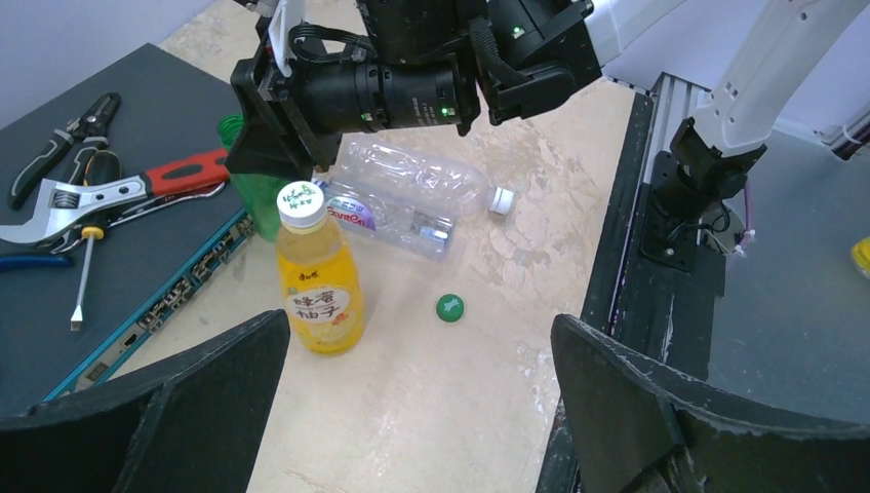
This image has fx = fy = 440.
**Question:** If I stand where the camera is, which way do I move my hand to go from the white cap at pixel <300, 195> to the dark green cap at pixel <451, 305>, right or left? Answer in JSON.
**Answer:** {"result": "right"}

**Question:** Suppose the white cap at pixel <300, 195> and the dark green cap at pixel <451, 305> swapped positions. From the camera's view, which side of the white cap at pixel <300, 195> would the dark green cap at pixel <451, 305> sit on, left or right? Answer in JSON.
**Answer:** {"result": "left"}

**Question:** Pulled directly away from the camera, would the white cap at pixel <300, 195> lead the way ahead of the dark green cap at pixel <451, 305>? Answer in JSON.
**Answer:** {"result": "no"}

